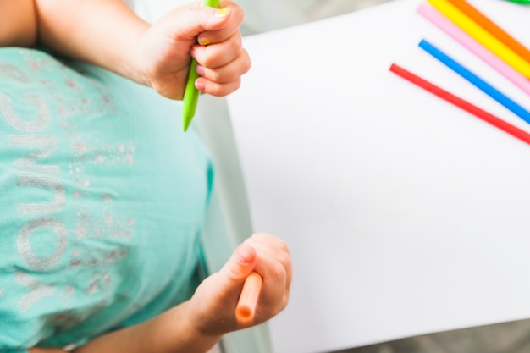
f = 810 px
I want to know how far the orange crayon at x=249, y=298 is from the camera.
~0.494 m
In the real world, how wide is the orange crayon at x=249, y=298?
~0.011 m
